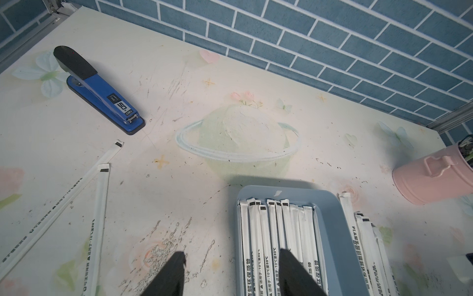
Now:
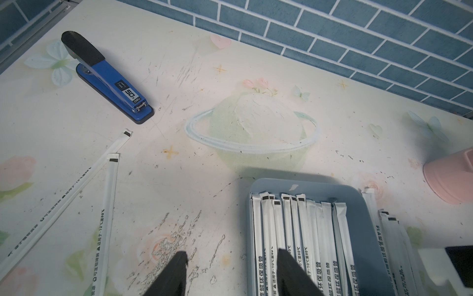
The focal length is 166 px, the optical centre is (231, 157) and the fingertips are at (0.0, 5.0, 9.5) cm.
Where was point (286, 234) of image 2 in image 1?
[272, 237]
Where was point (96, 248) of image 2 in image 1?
[86, 258]
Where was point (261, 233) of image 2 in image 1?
[249, 237]
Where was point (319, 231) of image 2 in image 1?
[301, 233]
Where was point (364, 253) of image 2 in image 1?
[341, 252]
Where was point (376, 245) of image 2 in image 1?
[352, 244]
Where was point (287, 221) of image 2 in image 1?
[272, 225]
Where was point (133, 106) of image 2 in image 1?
[125, 118]
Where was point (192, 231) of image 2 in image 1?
[183, 237]
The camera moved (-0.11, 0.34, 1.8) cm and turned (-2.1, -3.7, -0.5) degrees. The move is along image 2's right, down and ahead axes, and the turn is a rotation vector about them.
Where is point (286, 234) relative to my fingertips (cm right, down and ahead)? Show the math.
Match in image 1: (272, 237)
Lens distortion: small
With the camera's turn undone = (272, 237) rotated by (2.1, 3.7, 0.5) degrees = (282, 231)
Parallax in x = 282 - 286 = -4 px, too small to triangulate
Depth by eye ~ 24.0 cm
Right of the camera ~ 8.1 cm
Down from the camera ~ 10.4 cm
From the fingertips = (right, down, depth) - fingertips = (8.1, 10.4, 24.0) - (0.0, 5.0, 9.5) = (8.1, 5.4, 14.5) cm
Between the fingers? no
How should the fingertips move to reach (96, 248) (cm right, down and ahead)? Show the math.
Match in image 1: (86, 258)
Lens distortion: small
With the camera's turn undone = (86, 258) rotated by (2.1, 3.7, 0.5) degrees = (106, 244)
Parallax in x = 106 - 96 = 10 px
Pixels from centre = 106 - 231 = -125 px
Depth = (focal length * move right - pixels from centre * move ahead) / parallax = (166 * (-0.11) - (-125) * 1.8) / 10 = (-18.26 - (-225)) / 10 = 206.74 / 10 = 20.7 cm
Right of the camera ~ -16.9 cm
Down from the camera ~ 10.6 cm
From the fingertips = (right, down, depth) - fingertips = (-16.9, 10.6, 20.7) - (0.0, 5.0, 9.5) = (-16.9, 5.6, 11.2) cm
Between the fingers? no
